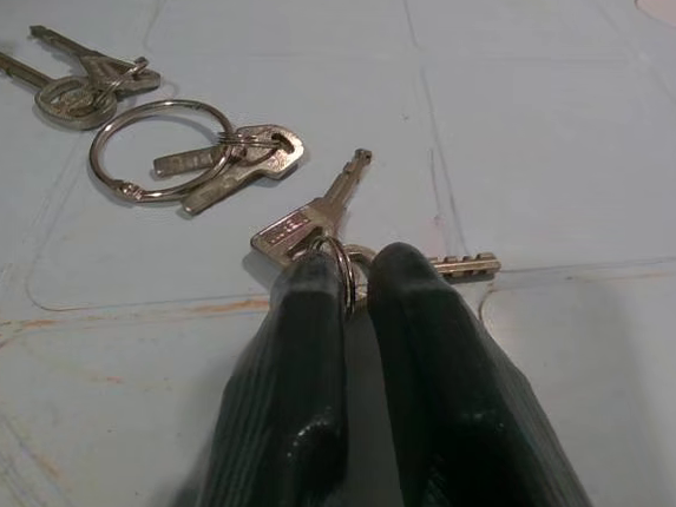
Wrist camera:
> Looking at this photo, what's the depth of point 510,1 (cm)? Format: JSON
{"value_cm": 22.3}
> Where along the depth axis is point 642,304, counting from the camera (cm)? Format: JSON
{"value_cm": 11.9}
> I need to know: is point 627,495 over 20 cm from the camera? Format: JSON
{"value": false}
> Between point 518,28 and point 112,112, which is further from where the shot was taken? Format: JSON
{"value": "point 518,28"}
> Can you estimate how far point 642,304 is from point 632,162 (cm)? Format: JSON
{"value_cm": 5.8}
